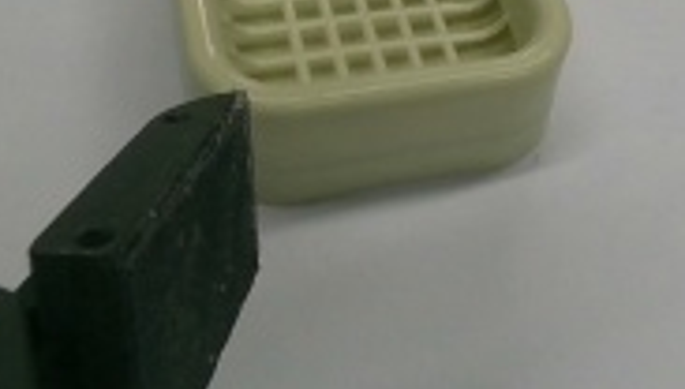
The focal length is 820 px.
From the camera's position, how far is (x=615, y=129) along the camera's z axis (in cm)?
19.9

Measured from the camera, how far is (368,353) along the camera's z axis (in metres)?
0.169

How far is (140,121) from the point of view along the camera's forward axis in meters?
0.196

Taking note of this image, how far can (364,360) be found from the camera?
168 millimetres

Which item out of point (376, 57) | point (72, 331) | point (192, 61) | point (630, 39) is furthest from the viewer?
point (630, 39)

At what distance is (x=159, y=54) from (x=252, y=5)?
0.029 meters

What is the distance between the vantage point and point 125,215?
0.076 m

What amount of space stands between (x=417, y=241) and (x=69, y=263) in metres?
0.117

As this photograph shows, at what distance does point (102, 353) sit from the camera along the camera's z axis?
0.240 ft

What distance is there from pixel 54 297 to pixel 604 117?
16.0 centimetres

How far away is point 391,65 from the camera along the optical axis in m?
0.192

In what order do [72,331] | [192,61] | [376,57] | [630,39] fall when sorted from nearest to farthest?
[72,331] < [192,61] < [376,57] < [630,39]

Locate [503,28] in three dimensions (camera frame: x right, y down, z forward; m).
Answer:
(0.039, -0.040, 0.189)

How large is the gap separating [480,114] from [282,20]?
0.184 feet

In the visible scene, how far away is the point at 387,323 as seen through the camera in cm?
17.2

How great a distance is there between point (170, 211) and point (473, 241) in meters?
0.113

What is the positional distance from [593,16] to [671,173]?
5.3 cm

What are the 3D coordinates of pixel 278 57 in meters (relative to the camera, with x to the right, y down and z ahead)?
(-0.014, -0.031, 0.186)

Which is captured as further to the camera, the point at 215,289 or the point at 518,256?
the point at 518,256

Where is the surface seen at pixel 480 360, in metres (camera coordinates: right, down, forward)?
(0.029, 0.034, 0.168)

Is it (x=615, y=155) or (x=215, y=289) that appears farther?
(x=615, y=155)

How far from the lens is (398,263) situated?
0.586 feet

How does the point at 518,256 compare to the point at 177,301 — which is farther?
the point at 518,256
